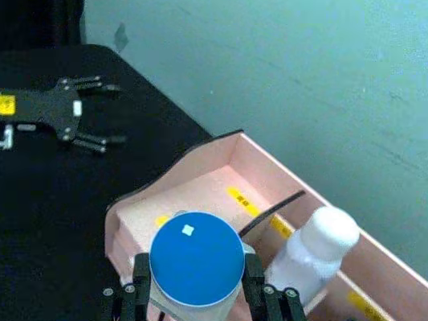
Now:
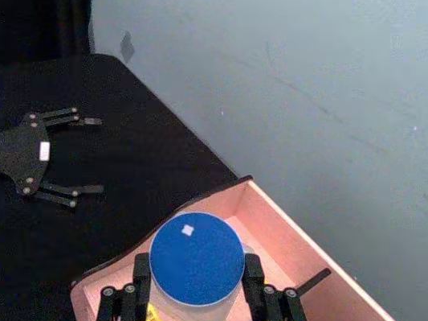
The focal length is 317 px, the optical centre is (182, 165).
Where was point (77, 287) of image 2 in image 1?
[111, 211]
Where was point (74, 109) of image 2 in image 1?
[97, 78]
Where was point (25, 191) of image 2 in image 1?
[64, 138]
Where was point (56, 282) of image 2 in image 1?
[81, 224]
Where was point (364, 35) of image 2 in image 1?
[326, 20]
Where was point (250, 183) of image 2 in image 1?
[241, 134]
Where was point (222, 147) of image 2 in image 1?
[211, 122]
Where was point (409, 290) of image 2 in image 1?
[363, 221]
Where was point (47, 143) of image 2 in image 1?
[79, 102]
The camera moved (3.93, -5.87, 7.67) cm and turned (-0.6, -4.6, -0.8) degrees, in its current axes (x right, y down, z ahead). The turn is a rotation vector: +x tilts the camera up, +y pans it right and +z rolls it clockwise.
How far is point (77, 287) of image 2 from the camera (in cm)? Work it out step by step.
In image 1: (111, 211)
Lens distortion: small
Corrected for the turn = (111, 211) rotated by (0.6, 4.6, 0.8) degrees = (137, 206)
Disparity in y = 206 - 287 = -81 px
Pixels from centre = 206 - 165 = 41 px
Depth = (focal length * move down - pixels from centre * move ahead) / disparity = (317 * (-5.87) - 41 * 7.67) / (-81) = (-1860.79 - 314.47) / (-81) = -2175.26 / (-81) = 26.9 cm
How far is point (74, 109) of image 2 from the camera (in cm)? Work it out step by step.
In image 1: (97, 78)
Lens distortion: small
Corrected for the turn = (97, 78) rotated by (0.6, 4.6, 0.8) degrees = (125, 75)
Disparity in x = 125 - 74 = 51 px
Pixels from centre = 125 - 182 = -57 px
Depth = (focal length * move right - pixels from centre * move ahead) / disparity = (317 * 3.93 - (-57) * 7.67) / 51 = (1245.81 - (-437.19)) / 51 = 1683 / 51 = 33.0 cm
